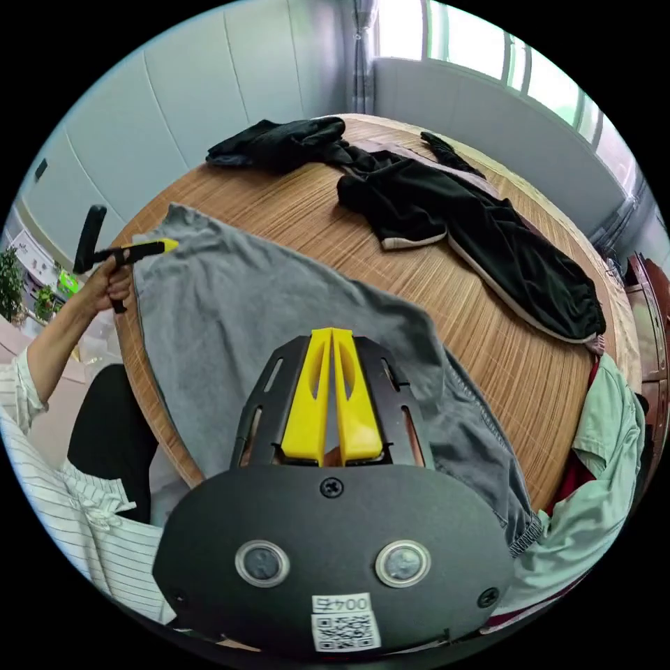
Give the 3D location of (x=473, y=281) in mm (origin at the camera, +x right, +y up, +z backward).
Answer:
(268, 114, -317)

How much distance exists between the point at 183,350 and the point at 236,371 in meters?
0.120

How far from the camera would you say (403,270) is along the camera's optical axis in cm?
32.6

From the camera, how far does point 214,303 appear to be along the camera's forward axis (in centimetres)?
29.6

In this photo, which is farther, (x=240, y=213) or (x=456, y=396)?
(x=240, y=213)

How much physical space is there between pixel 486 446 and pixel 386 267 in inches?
12.96

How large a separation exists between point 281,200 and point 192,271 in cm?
27.1

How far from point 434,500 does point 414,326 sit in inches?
9.24

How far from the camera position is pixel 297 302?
293 mm

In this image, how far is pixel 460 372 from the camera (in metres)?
0.251

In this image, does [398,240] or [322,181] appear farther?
[322,181]

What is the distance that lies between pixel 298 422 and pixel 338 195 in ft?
1.550

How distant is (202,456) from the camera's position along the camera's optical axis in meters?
0.215

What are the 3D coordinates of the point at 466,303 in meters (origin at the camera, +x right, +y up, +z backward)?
(0.235, 0.066, -0.303)

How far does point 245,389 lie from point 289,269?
20.5 cm

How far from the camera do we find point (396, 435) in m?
0.063

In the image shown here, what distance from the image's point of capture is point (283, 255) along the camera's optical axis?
0.325 metres

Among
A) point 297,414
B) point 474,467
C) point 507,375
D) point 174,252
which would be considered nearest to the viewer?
point 297,414

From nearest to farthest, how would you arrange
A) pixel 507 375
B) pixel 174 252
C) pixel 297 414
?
pixel 297 414
pixel 507 375
pixel 174 252

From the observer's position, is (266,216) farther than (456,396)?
Yes

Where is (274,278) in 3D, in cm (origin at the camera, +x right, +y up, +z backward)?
(-10.5, 10.3, -30.9)

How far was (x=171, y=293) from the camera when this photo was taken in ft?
1.031

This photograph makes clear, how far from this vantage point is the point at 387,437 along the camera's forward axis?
2.44 inches
